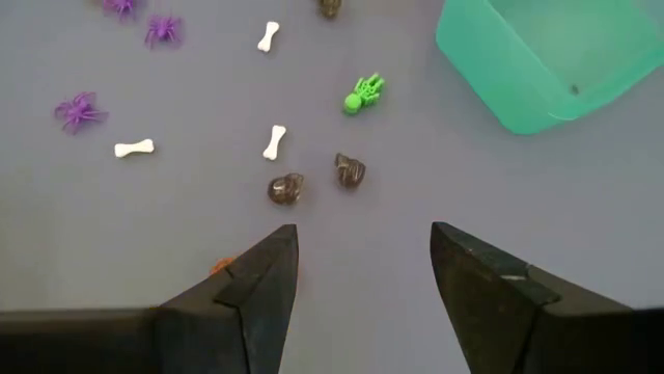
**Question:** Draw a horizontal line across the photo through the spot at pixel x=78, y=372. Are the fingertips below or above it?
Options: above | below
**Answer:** above

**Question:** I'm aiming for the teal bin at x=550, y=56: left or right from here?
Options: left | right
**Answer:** right

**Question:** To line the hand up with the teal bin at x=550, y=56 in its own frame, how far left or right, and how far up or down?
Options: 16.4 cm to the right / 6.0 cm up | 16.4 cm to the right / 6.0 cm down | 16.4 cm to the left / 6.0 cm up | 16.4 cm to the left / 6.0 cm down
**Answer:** 16.4 cm to the right / 6.0 cm up

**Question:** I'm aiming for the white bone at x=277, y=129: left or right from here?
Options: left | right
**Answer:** left

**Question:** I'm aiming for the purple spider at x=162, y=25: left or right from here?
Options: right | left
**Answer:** left

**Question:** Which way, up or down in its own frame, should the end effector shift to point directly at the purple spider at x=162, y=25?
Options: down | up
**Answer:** up

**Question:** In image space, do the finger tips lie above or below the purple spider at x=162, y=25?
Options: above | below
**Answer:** below

